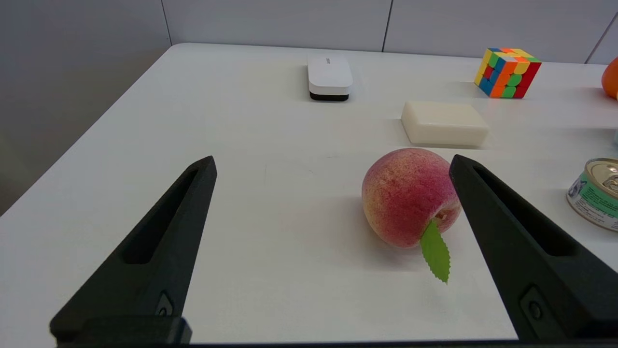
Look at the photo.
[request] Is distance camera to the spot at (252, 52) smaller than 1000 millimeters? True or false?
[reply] true
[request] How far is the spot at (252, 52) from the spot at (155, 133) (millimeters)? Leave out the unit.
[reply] 280
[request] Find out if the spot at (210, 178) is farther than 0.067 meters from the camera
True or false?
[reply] true
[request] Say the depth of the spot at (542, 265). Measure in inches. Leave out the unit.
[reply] 2.9
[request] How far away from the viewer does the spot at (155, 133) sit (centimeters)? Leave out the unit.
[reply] 35.1
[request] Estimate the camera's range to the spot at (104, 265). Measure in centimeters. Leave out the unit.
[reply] 7.1
